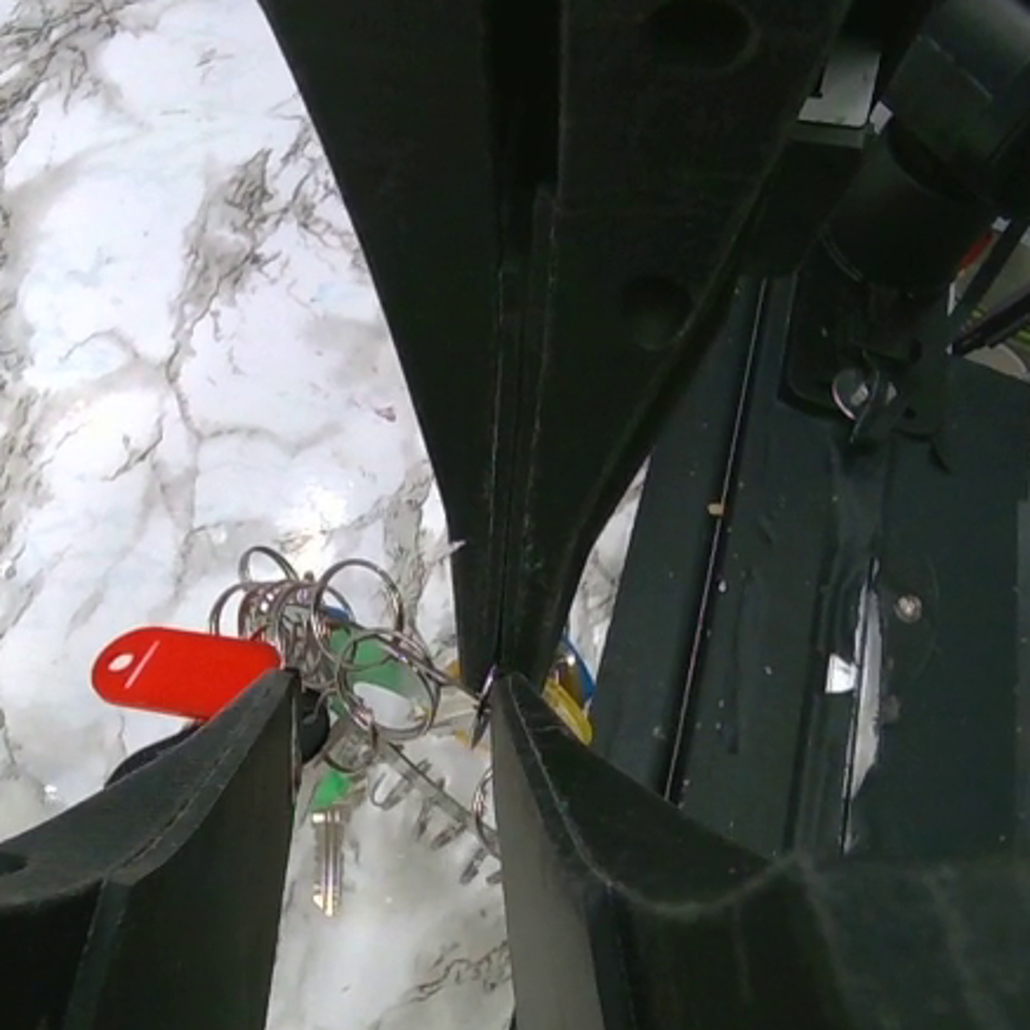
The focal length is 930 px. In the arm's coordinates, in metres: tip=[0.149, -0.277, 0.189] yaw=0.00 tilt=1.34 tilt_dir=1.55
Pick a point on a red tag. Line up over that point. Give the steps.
Red tag: at (152, 670)
Going straight down, the gripper lands at: (362, 867)
Offset right in the image ≈ -0.050 m
Offset up in the image ≈ 0.022 m
Image right, in the arm's axes = (cos(yaw), sin(yaw)) = (cos(0.00), sin(0.00)) = (1.000, 0.000)
Image up, in the arm's axes = (-sin(yaw), cos(yaw)) = (0.000, 1.000)
Move = offset right × image right + offset up × image up = -0.050 × (1.000, 0.000) + 0.022 × (0.000, 1.000) = (-0.050, 0.022) m
New position = tip + move = (0.149, -0.277) + (-0.050, 0.022) = (0.099, -0.255) m
Length of the move = √((-0.050)² + 0.022²) = 0.055 m
Lined up before moving (within 0.02 m)? 0.055 ≥ 0.02, so no
